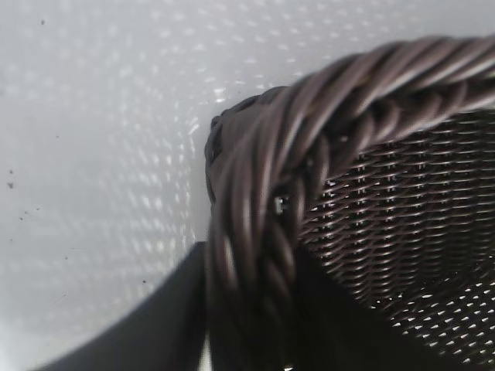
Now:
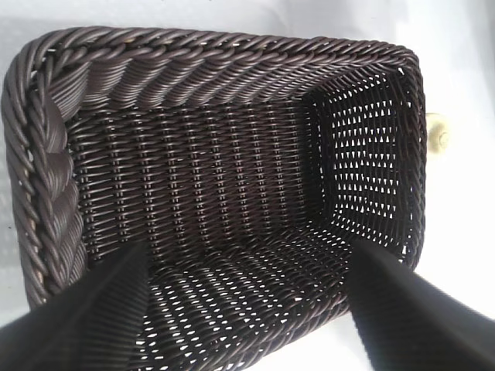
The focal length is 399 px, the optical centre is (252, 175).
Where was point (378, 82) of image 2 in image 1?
out of view
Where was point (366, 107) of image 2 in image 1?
out of view
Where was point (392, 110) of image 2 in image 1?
out of view
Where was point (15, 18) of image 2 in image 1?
out of view
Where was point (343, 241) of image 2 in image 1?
out of view
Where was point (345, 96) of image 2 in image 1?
out of view
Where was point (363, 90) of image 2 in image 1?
out of view
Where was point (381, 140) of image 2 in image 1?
out of view
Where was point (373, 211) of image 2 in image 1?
out of view
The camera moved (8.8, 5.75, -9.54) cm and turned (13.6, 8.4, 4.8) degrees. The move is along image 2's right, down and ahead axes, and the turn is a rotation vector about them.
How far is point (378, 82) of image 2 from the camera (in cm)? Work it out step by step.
Same point in image 1: out of view, so can't triangulate
Estimated depth: about 31.0 cm
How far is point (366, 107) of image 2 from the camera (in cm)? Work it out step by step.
Same point in image 1: out of view, so can't triangulate
Estimated depth: about 32.4 cm
